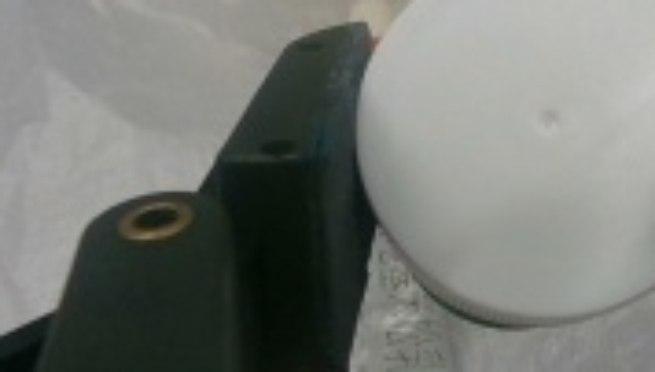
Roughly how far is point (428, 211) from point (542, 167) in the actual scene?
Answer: 1.2 cm.
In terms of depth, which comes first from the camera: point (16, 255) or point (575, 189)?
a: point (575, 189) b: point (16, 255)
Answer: a
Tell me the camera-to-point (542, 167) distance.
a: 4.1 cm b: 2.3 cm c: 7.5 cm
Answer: c
